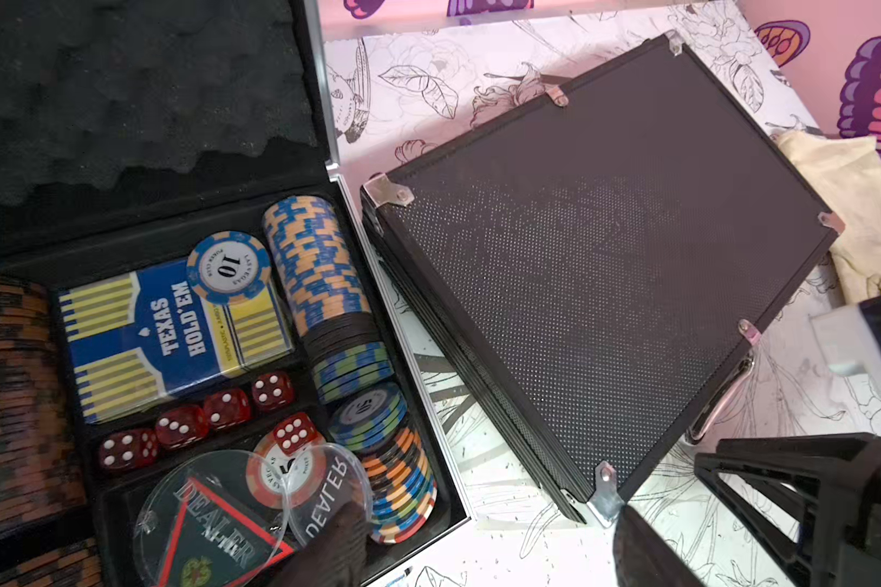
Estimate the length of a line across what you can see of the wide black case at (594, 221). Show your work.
True size ≈ 20.0 cm
Edges: (515, 108), (715, 392)
Apparent size = sqrt((715 - 515)^2 + (392 - 108)^2) = 347 px
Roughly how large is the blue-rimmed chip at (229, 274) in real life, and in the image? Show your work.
True size ≈ 3.8 cm
Edges: (229, 230), (229, 304)
Apparent size = 304 - 230 = 74 px
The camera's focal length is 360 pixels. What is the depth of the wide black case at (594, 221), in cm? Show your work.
Distance = focal length * true size / apparent size = 360 * 20.0 / 347 = 20.7 cm
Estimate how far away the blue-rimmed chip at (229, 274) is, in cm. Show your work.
Distance = focal length * true size / apparent size = 360 * 3.8 / 74 = 18.5 cm
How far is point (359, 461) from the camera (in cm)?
17.7
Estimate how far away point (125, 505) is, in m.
0.165
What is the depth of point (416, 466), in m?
0.182
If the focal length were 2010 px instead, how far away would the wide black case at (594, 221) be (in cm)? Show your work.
Distance = focal length * true size / apparent size = 2010 * 20.0 / 347 = 115.9 cm
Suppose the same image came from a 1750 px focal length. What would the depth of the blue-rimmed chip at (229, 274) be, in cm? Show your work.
Distance = focal length * true size / apparent size = 1750 * 3.8 / 74 = 89.9 cm
